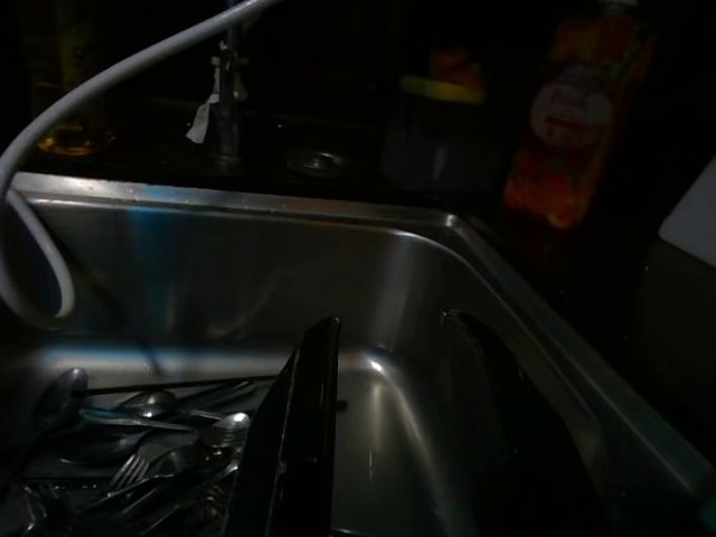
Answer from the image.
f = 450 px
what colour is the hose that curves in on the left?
the hose is white or light grey.
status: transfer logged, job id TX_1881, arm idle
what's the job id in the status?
the job id is TX_1881.
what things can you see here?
sink, forks, spoons, white hose, bottles, gripper fingers
Camera distance of pixel column 276, row 235? Use a full sentence.
The camera is separated from pixel column 276, row 235 by 0.488 m.
Estimate how far from the lens the cutlery near column 133, row 431 is. Use a full sentence.
The cutlery near column 133, row 431 lies at roughly 0.450 m from the camera.
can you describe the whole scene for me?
it's a dimly lit metal sink with a pile of forks and spoons in the lower left. a pale hose curves in from the top, and some bottles stand on the dark counter behind. two dark gripper fingers reach in from the bottom.
